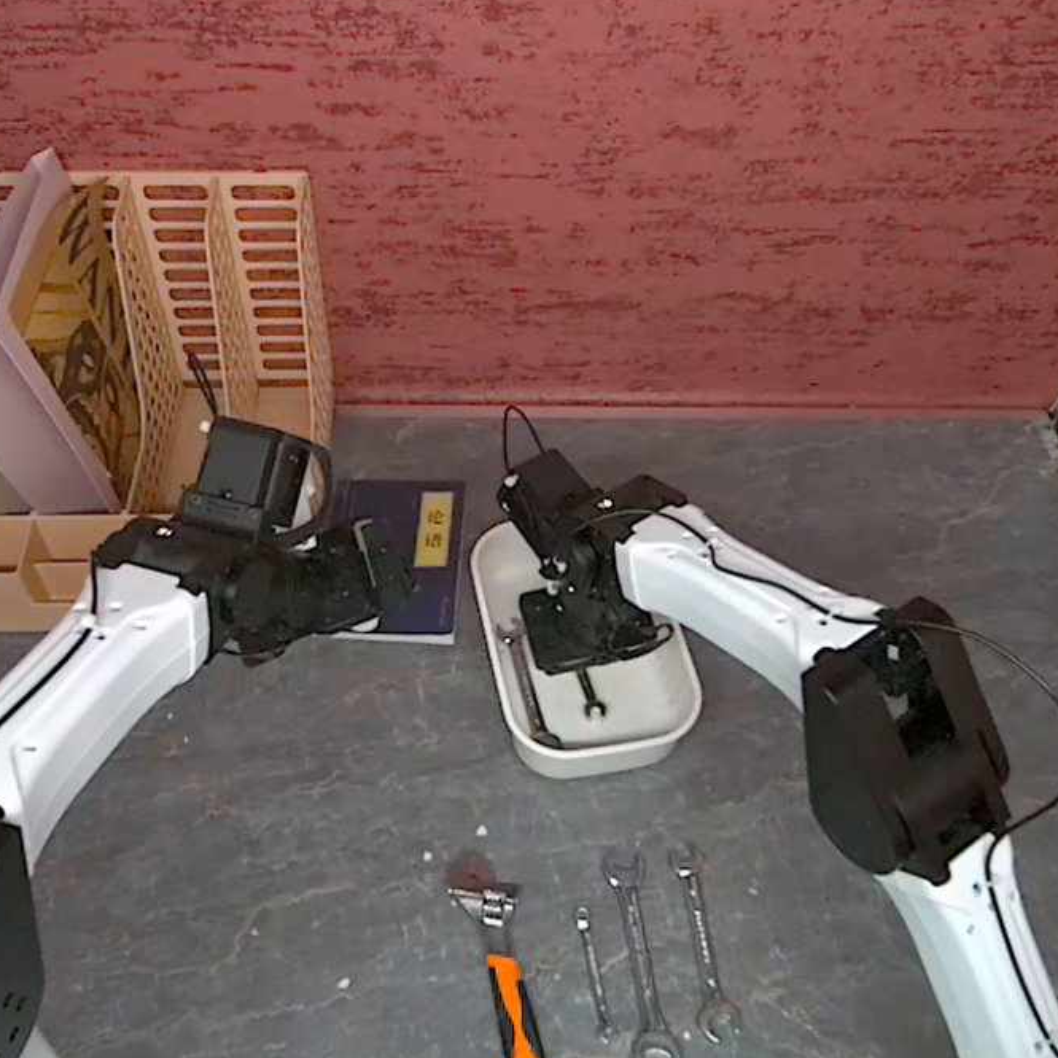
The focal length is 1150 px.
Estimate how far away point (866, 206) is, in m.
1.068
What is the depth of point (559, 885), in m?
0.909
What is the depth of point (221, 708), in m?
1.006
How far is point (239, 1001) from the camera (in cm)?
85.1
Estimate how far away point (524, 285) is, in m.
1.147
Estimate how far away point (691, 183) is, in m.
1.052
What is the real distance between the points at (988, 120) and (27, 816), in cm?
94.7
